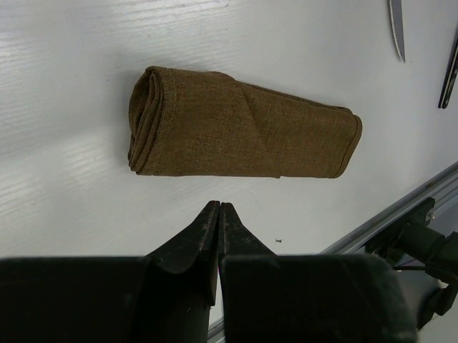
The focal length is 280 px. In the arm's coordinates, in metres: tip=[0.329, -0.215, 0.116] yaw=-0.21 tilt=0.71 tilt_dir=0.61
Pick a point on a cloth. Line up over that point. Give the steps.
Cloth: pixel (199, 123)
Spot straight below the gripper: (169, 161)
Offset right in the picture ≈ 0.027 m
Offset up in the picture ≈ 0.026 m
Picture right, in the arm's axes = (cos(yaw), sin(yaw)) = (cos(-0.21), sin(-0.21)) = (0.978, -0.208)
Picture up, in the arm's axes = (-sin(yaw), cos(yaw)) = (0.208, 0.978)
Move = offset right × picture right + offset up × picture up = 0.027 × (0.978, -0.208) + 0.026 × (0.208, 0.978) = (0.032, 0.020) m
Goal = tip + move = (0.329, -0.215) + (0.032, 0.020) = (0.361, -0.195) m
Distance to move = √(0.032² + 0.020²) = 0.038 m
Already lined up (within 0.02 m)? 0.038 ≥ 0.02, so no
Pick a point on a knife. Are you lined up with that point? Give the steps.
Knife: pixel (398, 33)
Spot straight below the gripper: (169, 161)
Offset right in the picture ≈ 0.300 m
Offset up in the picture ≈ 0.099 m
Picture right, in the arm's axes = (cos(yaw), sin(yaw)) = (cos(-0.21), sin(-0.21)) = (0.978, -0.208)
Picture up, in the arm's axes = (-sin(yaw), cos(yaw)) = (0.208, 0.978)
Move = offset right × picture right + offset up × picture up = 0.300 × (0.978, -0.208) + 0.099 × (0.208, 0.978) = (0.314, 0.034) m
Goal = tip + move = (0.329, -0.215) + (0.314, 0.034) = (0.643, -0.181) m
Distance to move = √(0.314² + 0.034²) = 0.316 m
Lined up (within 0.02 m)? 0.316 ≥ 0.02, so no
